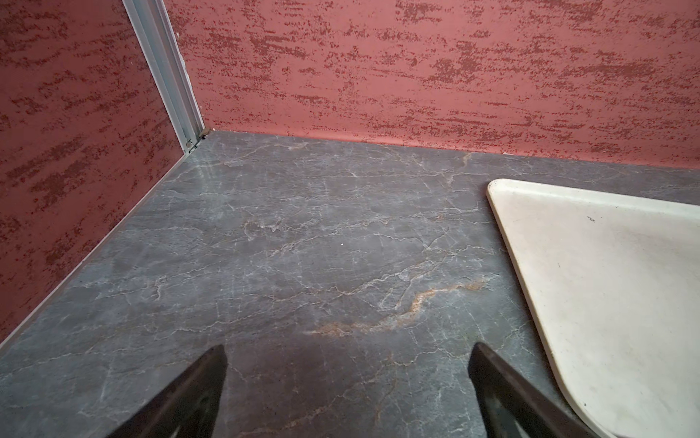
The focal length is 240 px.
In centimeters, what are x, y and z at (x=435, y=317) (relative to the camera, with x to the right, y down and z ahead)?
(7.6, 8.0, 21.1)

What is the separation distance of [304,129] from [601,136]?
20.36 inches

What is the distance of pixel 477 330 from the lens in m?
0.205

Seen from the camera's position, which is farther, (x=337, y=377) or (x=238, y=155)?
(x=238, y=155)

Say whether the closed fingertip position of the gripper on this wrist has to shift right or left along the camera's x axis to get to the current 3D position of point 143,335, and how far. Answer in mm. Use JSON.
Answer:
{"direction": "left", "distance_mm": 155}

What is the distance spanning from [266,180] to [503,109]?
15.35 inches

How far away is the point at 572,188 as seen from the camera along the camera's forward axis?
33.0cm

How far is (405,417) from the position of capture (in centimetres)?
16.2

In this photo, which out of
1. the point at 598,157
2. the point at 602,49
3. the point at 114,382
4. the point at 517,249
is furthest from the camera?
the point at 598,157

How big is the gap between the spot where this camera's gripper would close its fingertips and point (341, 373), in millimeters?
100

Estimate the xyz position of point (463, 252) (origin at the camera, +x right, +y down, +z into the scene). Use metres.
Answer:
(0.124, 0.035, 0.263)

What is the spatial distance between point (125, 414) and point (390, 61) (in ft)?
1.458

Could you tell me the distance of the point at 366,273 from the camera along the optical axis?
9.36 inches

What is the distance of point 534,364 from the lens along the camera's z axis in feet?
0.619

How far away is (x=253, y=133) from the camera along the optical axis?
418 mm

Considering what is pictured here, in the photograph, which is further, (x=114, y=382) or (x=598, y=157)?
(x=598, y=157)

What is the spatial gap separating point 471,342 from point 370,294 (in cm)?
8.8

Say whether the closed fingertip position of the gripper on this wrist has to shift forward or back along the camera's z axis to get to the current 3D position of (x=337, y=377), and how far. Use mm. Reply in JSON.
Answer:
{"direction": "forward", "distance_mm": 82}

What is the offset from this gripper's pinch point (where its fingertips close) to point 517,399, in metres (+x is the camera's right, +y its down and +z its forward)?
(0.048, -0.003, -0.025)

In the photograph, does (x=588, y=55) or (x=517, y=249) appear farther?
(x=588, y=55)

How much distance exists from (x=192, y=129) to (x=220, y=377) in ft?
1.452

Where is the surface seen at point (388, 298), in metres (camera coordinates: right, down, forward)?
(0.037, 0.068, 0.222)

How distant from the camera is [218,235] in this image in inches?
10.25

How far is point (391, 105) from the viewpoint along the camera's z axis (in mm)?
410

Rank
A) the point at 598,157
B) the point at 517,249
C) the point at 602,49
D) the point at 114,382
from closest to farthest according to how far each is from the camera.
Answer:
1. the point at 114,382
2. the point at 517,249
3. the point at 602,49
4. the point at 598,157

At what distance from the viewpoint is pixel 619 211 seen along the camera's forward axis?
32.3 centimetres

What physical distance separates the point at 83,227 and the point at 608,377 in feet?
1.703
